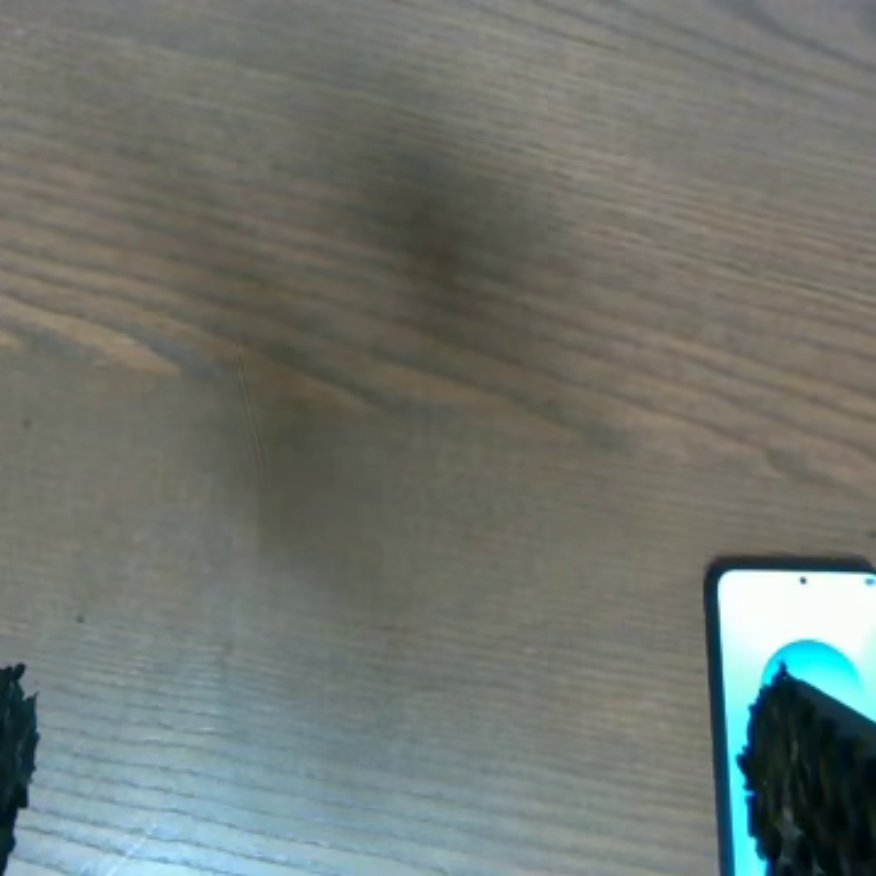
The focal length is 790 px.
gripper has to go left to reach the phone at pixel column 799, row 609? No.
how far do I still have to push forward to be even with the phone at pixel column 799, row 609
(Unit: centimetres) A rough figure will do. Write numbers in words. Eighteen centimetres.
